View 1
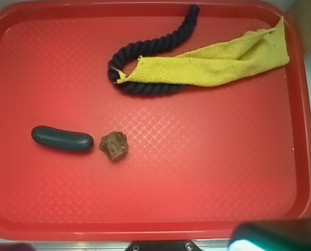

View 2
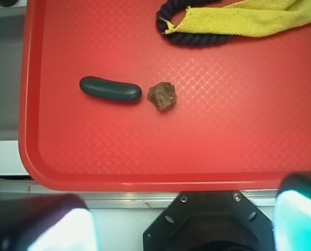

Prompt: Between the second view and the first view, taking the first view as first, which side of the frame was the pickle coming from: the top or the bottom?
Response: the bottom

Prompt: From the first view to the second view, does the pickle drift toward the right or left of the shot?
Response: right

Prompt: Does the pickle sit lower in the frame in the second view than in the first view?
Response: no

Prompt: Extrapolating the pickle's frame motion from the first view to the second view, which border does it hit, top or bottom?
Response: top

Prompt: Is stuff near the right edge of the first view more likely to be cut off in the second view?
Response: yes

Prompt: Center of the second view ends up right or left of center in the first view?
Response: left

